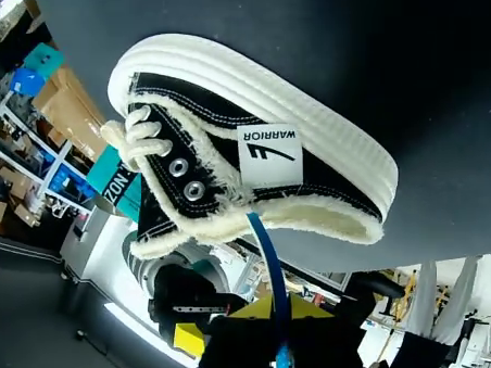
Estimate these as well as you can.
1. How wide should I open the fingers to get around the white label at (271, 162), in inches?
Around 1.3 inches across.
2. What's the camera's distance to the white label at (271, 162), in inches?
It's about 4.7 inches away.
3. Which sits closer to the camera, the shoe at (187, 92) or the teal shoebox at (109, 178), in this frame?
Closer: the shoe
